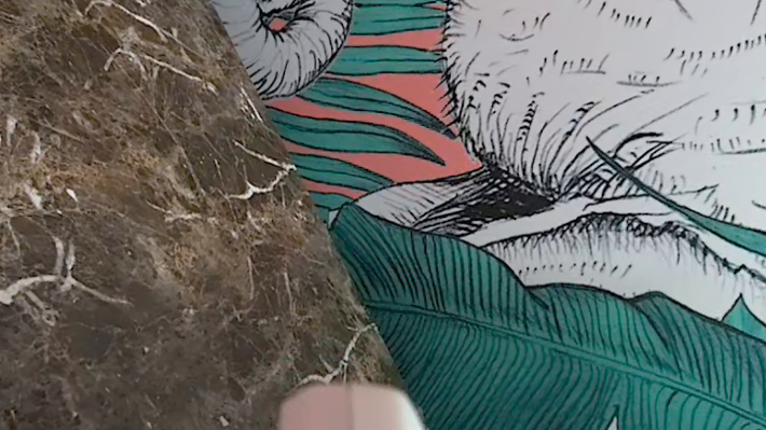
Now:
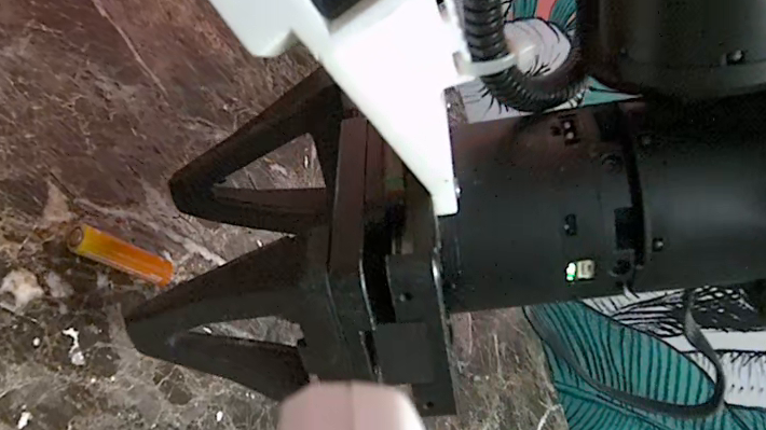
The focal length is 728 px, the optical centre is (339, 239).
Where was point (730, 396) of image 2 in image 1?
[527, 278]
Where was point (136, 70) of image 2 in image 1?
out of view
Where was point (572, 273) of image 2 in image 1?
moved
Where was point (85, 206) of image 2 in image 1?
out of view
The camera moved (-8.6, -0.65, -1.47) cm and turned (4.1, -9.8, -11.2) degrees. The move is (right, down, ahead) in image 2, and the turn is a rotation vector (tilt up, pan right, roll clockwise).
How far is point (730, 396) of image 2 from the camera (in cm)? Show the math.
In image 1: (527, 278)
Lens distortion: small, but non-square pixels can throw off triangulation
Depth ≈ 73.0 cm
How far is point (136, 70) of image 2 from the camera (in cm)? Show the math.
In image 1: out of view, so can't triangulate
Depth ≈ 32.8 cm
